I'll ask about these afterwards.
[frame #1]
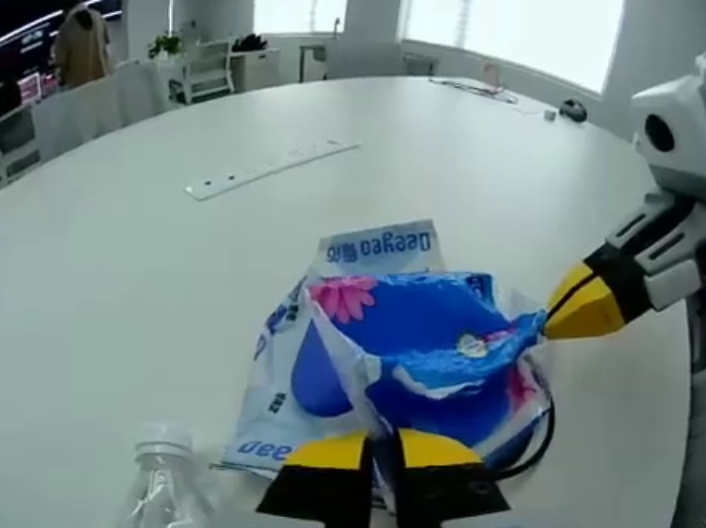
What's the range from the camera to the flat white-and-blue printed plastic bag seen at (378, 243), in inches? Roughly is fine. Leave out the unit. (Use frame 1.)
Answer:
11
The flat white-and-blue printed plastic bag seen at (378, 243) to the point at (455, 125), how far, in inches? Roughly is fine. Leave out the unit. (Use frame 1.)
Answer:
24
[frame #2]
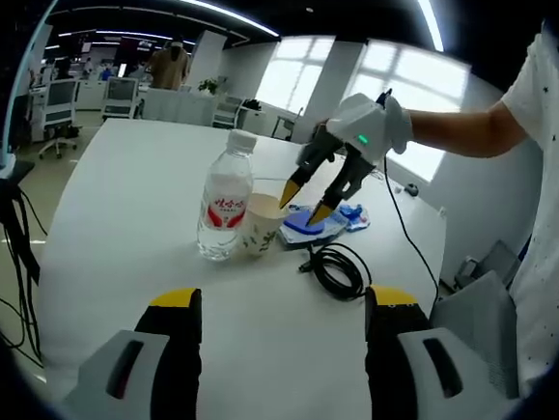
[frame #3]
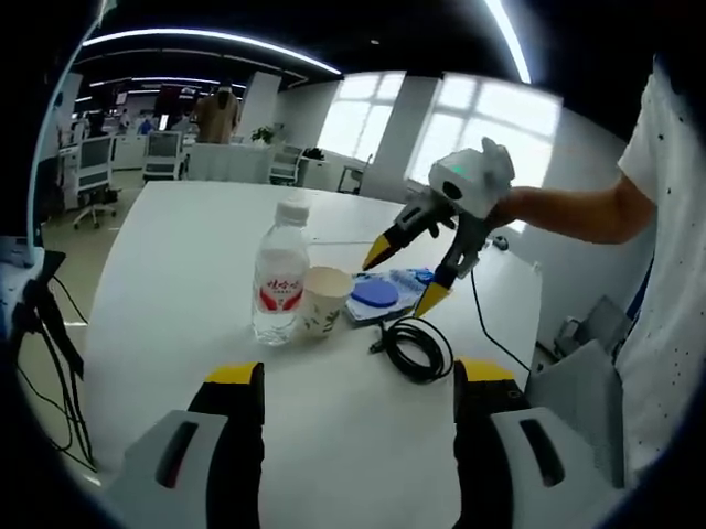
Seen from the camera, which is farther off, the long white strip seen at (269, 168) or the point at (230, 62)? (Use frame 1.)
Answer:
point at (230, 62)
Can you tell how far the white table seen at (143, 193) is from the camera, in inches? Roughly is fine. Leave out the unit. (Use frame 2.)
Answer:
13
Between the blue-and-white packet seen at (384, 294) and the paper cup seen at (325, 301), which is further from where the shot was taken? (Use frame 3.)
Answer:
blue-and-white packet
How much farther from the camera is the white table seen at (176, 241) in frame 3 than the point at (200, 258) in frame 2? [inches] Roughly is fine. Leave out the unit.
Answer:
4
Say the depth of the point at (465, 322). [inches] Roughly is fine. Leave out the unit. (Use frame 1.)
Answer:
7
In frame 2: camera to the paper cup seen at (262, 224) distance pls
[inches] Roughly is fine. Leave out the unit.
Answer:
11
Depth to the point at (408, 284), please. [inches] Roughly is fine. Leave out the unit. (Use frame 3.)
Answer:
20
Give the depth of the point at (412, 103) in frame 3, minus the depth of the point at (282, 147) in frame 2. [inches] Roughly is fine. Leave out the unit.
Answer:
63
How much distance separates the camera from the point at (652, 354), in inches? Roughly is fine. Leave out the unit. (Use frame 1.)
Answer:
9
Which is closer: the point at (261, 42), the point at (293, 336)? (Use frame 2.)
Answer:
point at (293, 336)
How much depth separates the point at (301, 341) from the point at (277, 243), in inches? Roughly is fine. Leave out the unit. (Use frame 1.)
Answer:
4
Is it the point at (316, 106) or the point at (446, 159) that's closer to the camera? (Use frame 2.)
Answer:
point at (446, 159)
